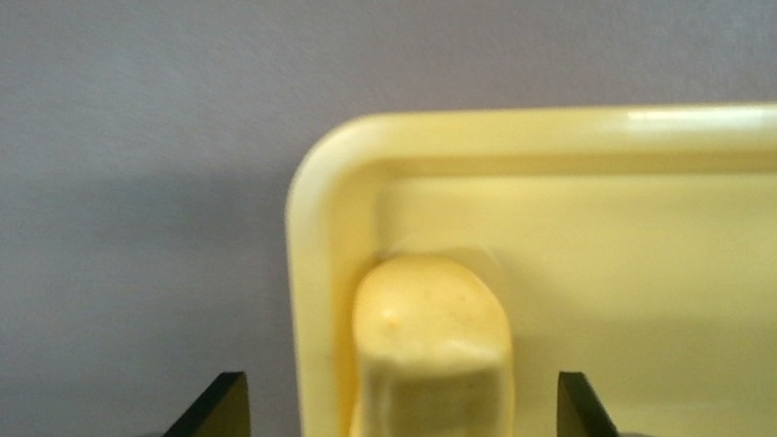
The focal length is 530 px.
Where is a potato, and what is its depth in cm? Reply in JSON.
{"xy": [435, 386], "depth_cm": 17.9}
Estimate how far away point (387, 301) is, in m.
0.183
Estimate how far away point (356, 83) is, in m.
0.203
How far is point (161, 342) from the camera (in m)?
0.230
